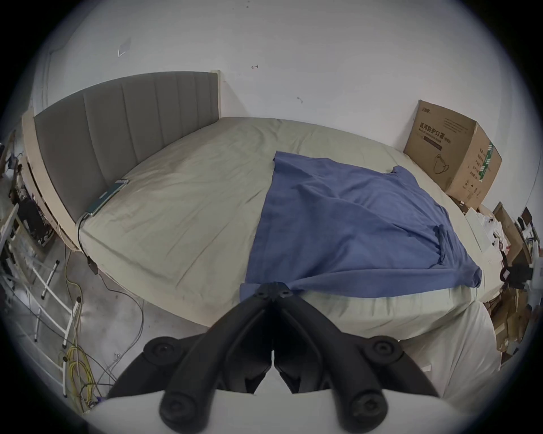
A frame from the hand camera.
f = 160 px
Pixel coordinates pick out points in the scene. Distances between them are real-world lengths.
Going straight from the spot at (226,100) to the spot at (240,77) covers 201 mm.
Measured point to point, the spot at (410,243) and the spot at (266,262) are 313 mm apart.
Of the two, the spot at (266,262) and the spot at (226,100), the one nearest the camera is the spot at (266,262).
In this image, the depth of the spot at (353,152) is roughly 633 mm.
